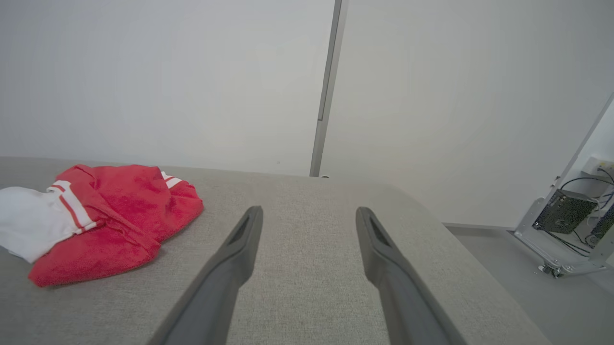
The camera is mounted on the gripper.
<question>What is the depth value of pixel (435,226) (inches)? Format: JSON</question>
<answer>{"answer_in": 16.3}</answer>
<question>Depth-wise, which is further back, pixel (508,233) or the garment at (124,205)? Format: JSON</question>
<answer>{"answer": "pixel (508,233)"}</answer>
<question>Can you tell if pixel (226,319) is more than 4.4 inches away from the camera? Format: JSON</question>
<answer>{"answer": false}</answer>
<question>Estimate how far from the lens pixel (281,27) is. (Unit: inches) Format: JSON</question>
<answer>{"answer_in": 21.7}</answer>
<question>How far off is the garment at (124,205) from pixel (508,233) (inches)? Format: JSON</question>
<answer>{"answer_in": 52.0}</answer>
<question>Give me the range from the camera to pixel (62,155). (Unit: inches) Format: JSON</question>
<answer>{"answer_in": 24.3}</answer>
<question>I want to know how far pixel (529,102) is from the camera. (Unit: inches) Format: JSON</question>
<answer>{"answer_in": 28.8}</answer>
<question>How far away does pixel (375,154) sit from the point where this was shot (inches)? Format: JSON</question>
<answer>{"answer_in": 30.3}</answer>
